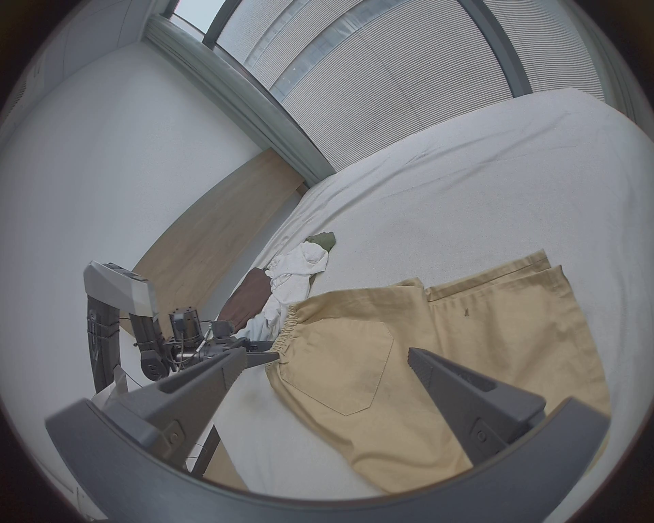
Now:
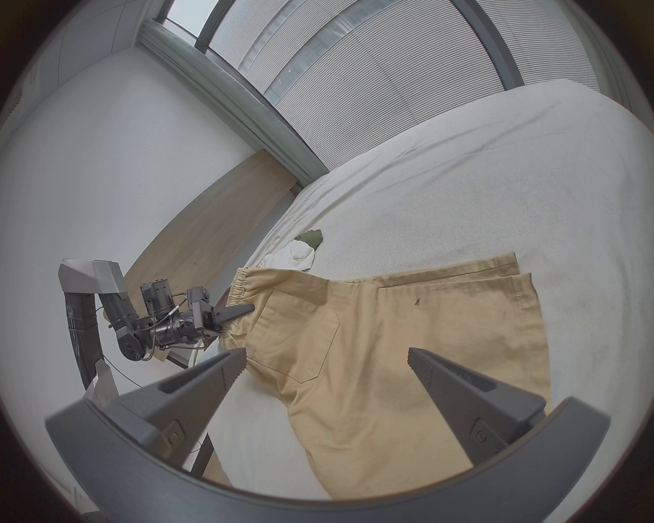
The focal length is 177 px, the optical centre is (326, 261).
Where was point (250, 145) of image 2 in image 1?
[257, 144]
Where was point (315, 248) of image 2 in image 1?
[328, 250]
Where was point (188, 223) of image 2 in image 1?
[195, 221]
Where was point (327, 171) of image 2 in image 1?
[334, 171]
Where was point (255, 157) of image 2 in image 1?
[263, 155]
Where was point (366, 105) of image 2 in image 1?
[375, 106]
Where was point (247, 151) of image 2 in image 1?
[254, 149]
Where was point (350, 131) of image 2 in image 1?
[358, 132]
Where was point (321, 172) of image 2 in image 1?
[328, 172]
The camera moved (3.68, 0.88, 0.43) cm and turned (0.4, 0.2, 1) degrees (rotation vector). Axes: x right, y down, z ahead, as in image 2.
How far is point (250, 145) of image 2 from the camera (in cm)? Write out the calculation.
Match in image 1: (257, 144)
Lens distortion: too large to triangulate
Depth by eye: about 118.4 cm
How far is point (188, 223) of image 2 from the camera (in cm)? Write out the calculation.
Match in image 1: (195, 221)
Lens distortion: too large to triangulate
Depth by eye: about 80.5 cm
